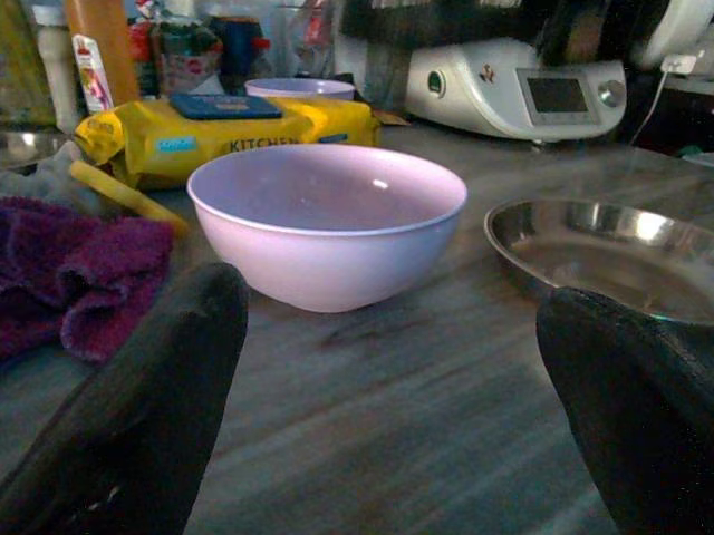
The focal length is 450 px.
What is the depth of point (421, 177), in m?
0.269
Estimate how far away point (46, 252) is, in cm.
20.5
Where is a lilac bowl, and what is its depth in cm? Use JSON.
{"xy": [324, 236], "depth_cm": 17.1}
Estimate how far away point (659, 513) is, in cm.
6.5
